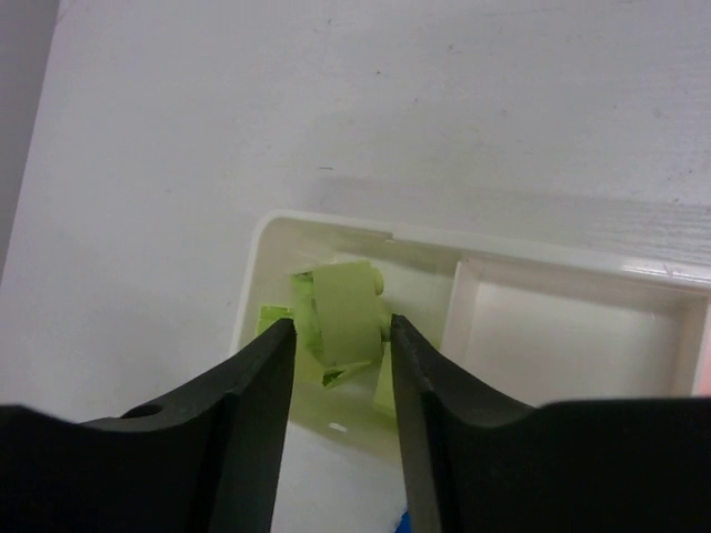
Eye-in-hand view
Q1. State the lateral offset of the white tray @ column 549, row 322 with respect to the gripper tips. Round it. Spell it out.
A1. right nine centimetres

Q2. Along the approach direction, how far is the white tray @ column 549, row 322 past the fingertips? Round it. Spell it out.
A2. three centimetres

